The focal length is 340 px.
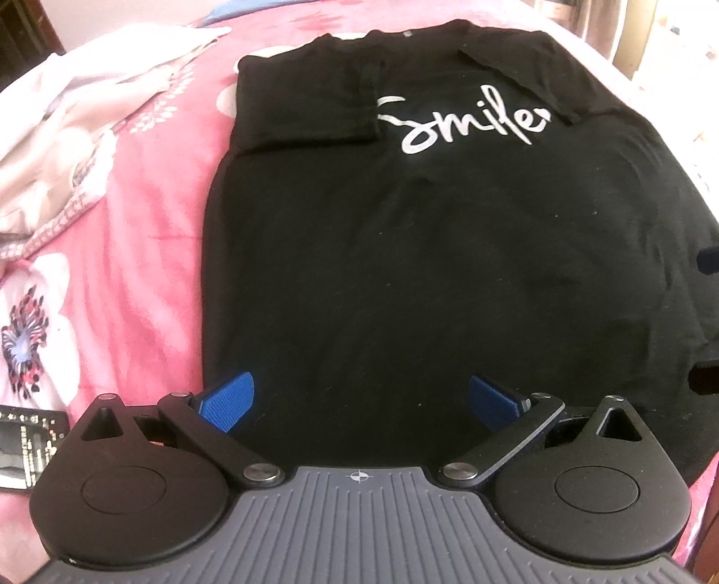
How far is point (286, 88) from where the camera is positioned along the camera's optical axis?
1.007 feet

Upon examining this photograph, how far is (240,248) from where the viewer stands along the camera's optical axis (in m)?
0.22

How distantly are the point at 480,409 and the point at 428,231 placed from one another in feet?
0.41

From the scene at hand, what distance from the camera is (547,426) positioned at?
78 mm

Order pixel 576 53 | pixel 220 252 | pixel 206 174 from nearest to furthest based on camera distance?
pixel 220 252
pixel 206 174
pixel 576 53

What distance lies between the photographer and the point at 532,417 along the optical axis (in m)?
0.09

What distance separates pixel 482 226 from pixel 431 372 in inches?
4.09

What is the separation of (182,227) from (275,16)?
21.51 inches

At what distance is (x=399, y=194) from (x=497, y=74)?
0.22m

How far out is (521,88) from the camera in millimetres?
279

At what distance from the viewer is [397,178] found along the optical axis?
238 millimetres

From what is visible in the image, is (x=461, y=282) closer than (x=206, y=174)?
Yes

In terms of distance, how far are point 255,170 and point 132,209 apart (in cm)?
13.3

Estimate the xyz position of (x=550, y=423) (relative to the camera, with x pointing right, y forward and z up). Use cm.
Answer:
(5.5, 7.9, -3.9)

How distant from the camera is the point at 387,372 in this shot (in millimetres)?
177

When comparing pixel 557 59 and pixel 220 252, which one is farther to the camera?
pixel 557 59

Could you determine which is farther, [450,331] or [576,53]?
[576,53]

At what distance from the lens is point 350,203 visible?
0.23m

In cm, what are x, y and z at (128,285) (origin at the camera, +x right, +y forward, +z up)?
(-18.1, 21.8, 0.3)

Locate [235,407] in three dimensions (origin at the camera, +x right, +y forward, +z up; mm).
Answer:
(-50, 125, -49)

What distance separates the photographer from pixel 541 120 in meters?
0.26

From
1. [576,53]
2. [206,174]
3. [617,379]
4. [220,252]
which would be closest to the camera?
[617,379]

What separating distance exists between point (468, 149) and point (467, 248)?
99 millimetres
